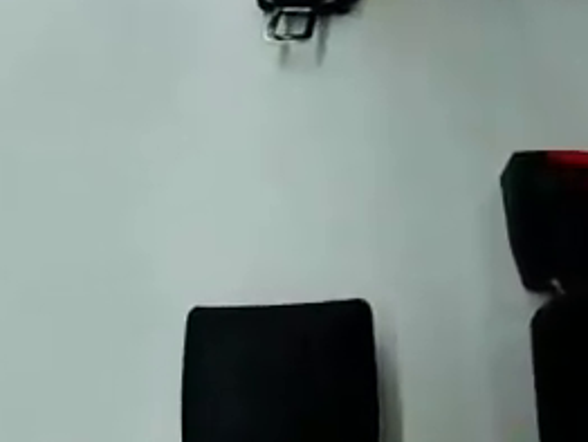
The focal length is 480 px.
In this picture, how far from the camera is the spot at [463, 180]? 17.0 centimeters
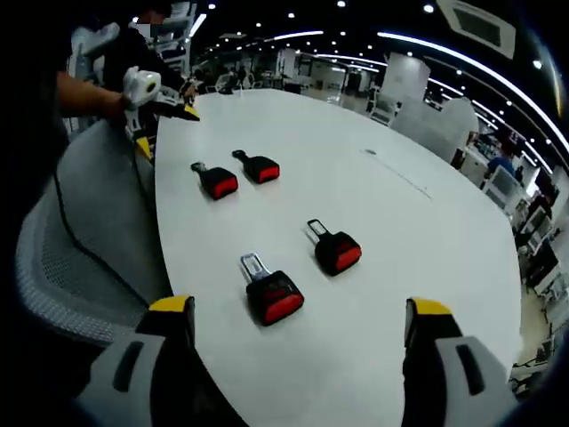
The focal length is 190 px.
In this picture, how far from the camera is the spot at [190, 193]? 29.1 centimeters
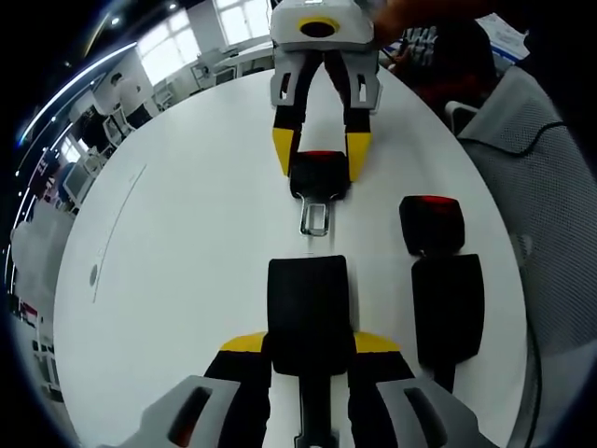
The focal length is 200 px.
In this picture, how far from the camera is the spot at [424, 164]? 18.4 centimeters
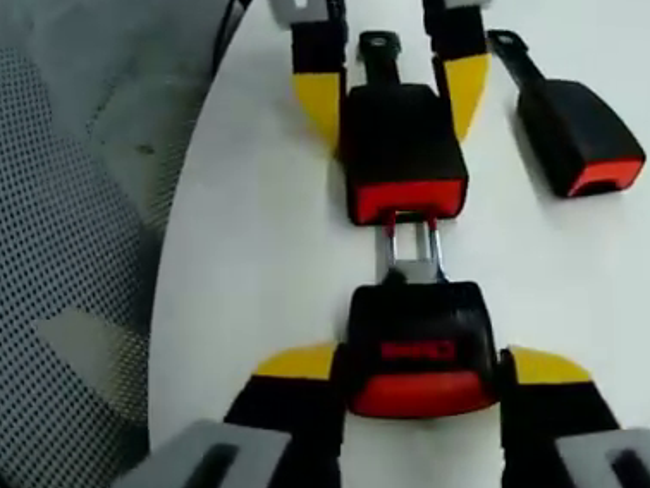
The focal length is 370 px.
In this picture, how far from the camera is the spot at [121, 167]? 17.4 centimeters
